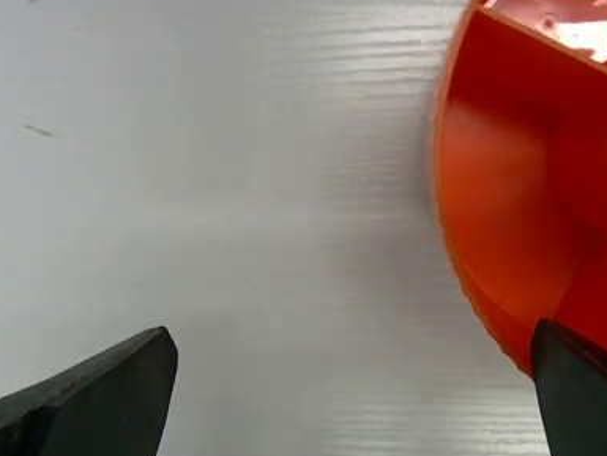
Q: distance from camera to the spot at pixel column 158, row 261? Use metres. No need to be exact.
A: 0.25
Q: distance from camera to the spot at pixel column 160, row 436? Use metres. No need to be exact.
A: 0.14
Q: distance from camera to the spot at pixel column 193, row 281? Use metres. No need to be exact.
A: 0.25
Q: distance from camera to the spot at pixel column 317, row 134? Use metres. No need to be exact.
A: 0.24
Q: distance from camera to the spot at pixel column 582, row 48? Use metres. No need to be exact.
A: 0.21
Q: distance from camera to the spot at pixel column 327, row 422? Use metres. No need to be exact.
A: 0.25
